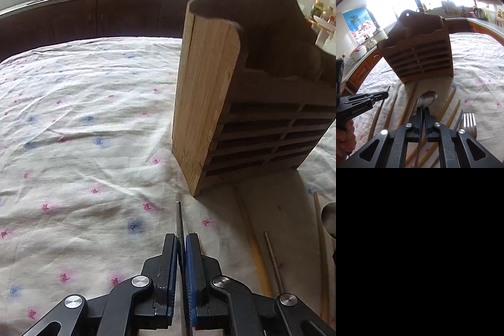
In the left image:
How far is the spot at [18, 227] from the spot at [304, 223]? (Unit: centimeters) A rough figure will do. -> 26 cm.
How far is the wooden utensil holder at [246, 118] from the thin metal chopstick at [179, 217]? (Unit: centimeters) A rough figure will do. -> 9 cm.
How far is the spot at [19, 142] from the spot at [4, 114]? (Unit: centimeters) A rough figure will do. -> 8 cm.
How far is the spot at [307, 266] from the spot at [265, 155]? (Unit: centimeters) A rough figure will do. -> 11 cm.
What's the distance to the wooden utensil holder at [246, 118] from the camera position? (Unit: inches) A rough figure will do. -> 5 in.
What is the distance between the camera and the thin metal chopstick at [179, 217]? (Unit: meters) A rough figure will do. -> 0.17 m.
